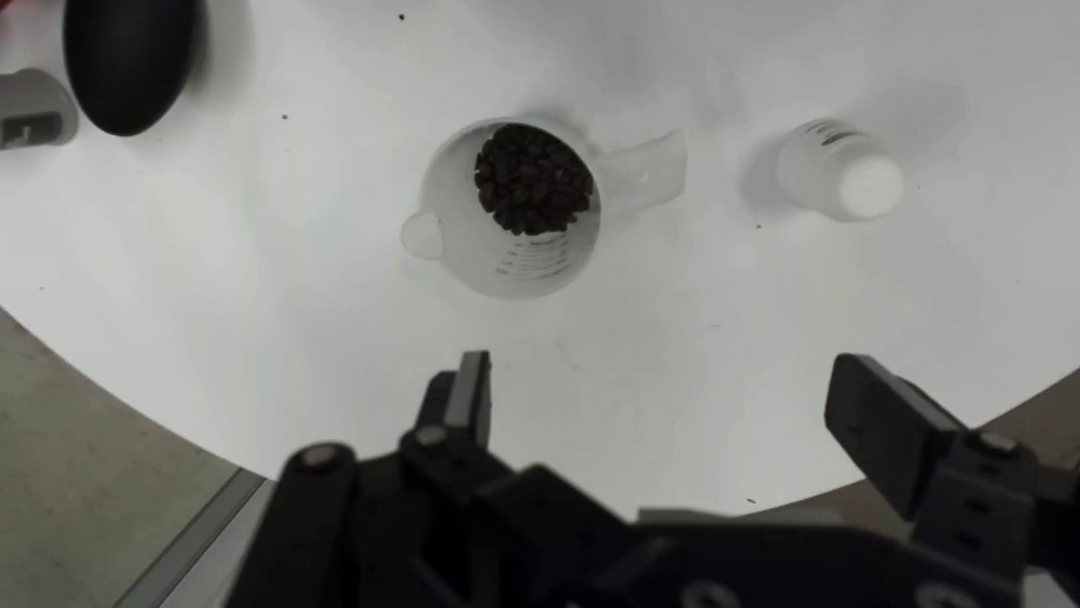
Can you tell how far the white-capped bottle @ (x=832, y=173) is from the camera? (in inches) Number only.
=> 10.4
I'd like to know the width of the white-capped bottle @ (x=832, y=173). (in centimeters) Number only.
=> 4.1
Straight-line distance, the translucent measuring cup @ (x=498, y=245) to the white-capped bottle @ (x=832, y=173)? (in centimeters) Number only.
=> 16.6
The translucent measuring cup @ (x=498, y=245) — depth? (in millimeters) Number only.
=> 337
